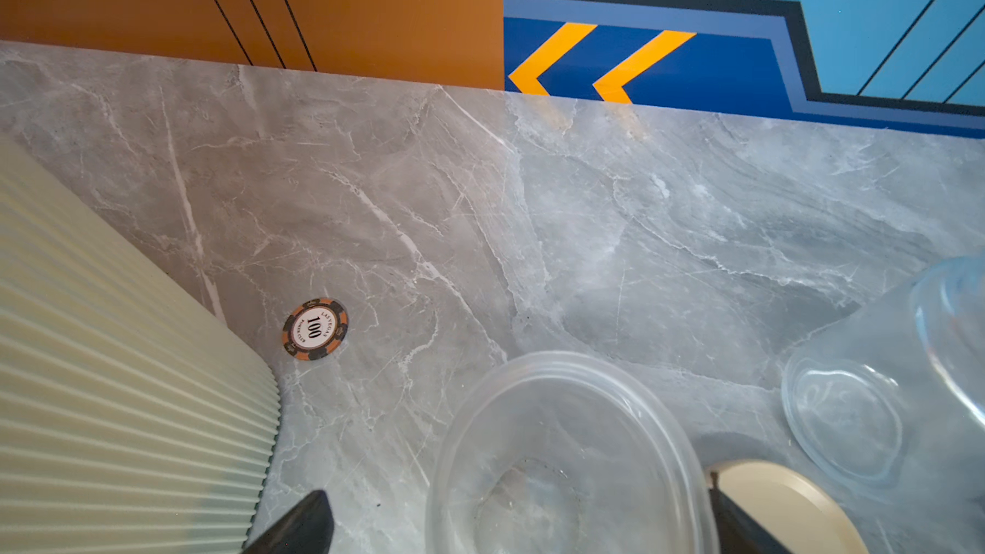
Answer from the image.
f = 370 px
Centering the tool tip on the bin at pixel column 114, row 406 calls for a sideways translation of 4.9 inches left.
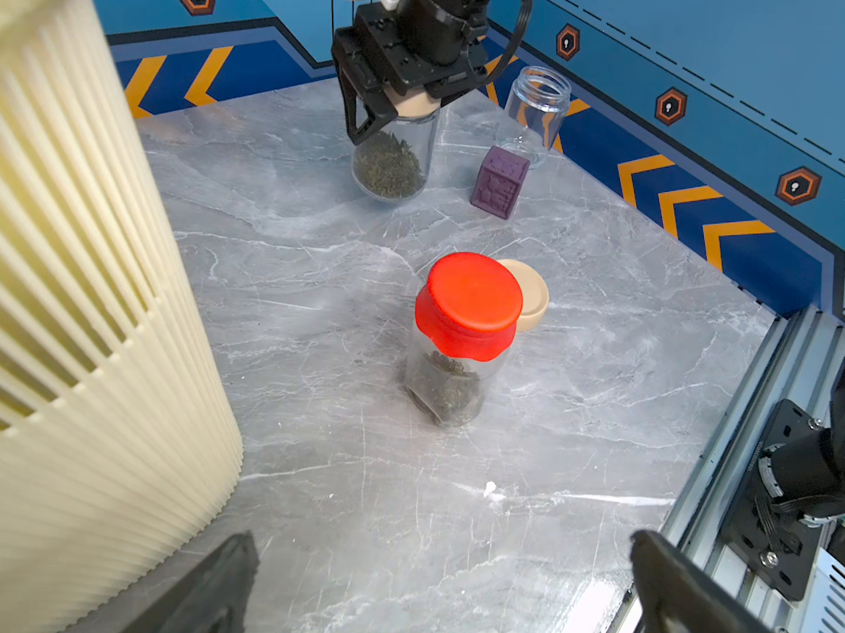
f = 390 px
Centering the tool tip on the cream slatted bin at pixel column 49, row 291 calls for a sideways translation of 3.8 inches left.
